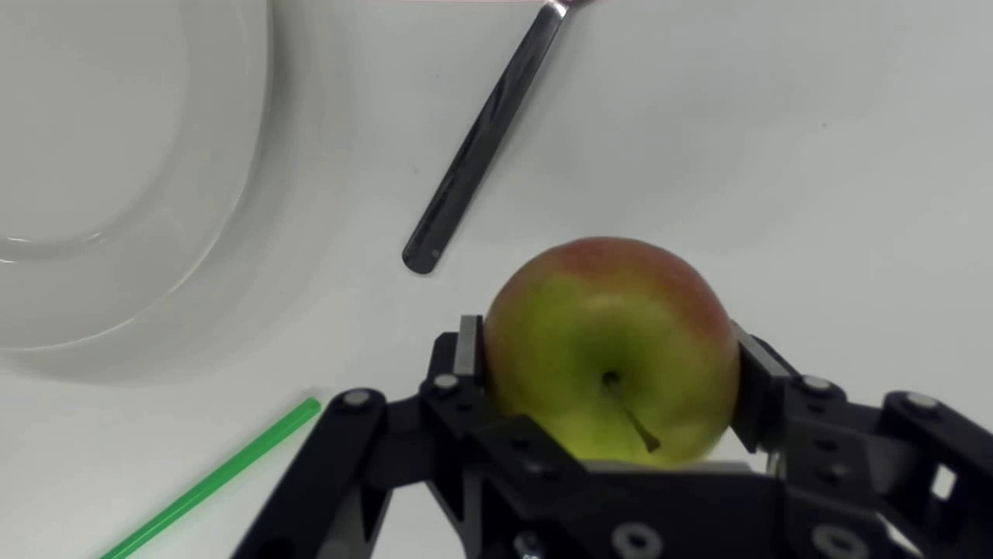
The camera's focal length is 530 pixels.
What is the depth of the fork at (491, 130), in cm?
21.5
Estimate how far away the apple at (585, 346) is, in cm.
13.7
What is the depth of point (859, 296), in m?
0.217
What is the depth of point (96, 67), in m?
0.228
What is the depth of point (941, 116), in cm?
20.3
